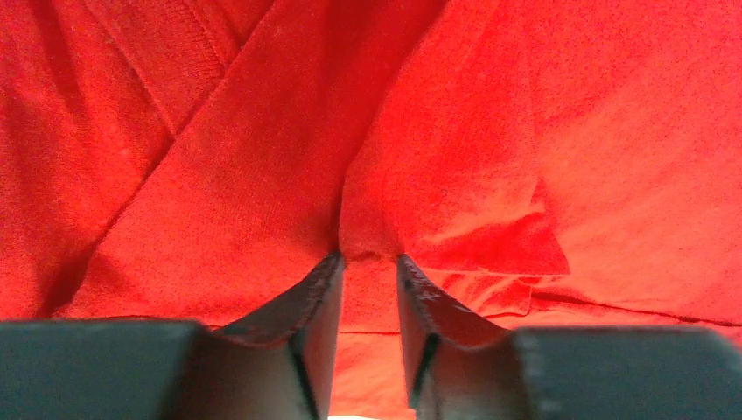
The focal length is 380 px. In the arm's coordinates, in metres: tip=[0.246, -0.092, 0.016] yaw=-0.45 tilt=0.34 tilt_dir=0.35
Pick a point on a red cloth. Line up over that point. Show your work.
Red cloth: pixel (526, 132)
Where the gripper would land: (366, 257)
Gap right in the picture ≈ 0.059 m
Gap up in the picture ≈ 0.048 m
Picture right, in the arm's axes = (cos(yaw), sin(yaw)) = (cos(-0.45), sin(-0.45)) = (0.900, -0.435)
Picture up, in the arm's axes = (-sin(yaw), cos(yaw)) = (0.435, 0.900)
Move = gap right × picture right + gap up × picture up = 0.059 × (0.900, -0.435) + 0.048 × (0.435, 0.900) = (0.074, 0.018) m
Goal = tip + move = (0.246, -0.092) + (0.074, 0.018) = (0.320, -0.074) m
Distance to move = √(0.074² + 0.018²) = 0.076 m
Lined up before the move (within 0.02 m)? 0.076 ≥ 0.02, so no
